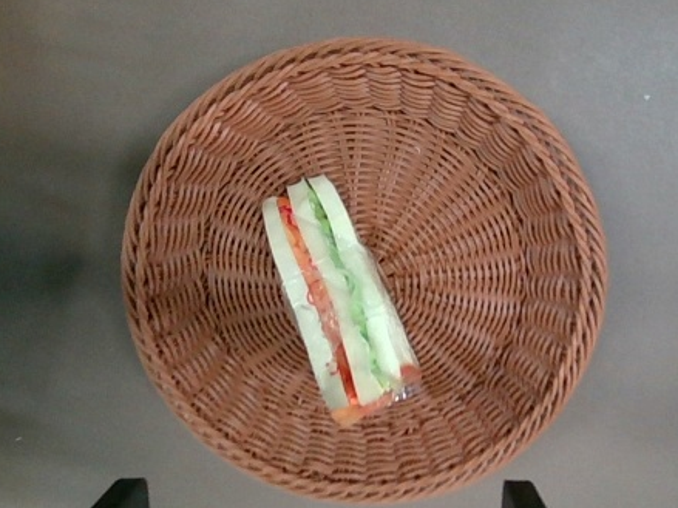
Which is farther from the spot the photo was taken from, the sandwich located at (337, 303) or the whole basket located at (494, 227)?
the whole basket

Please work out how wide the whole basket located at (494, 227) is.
approx. 29.2 cm

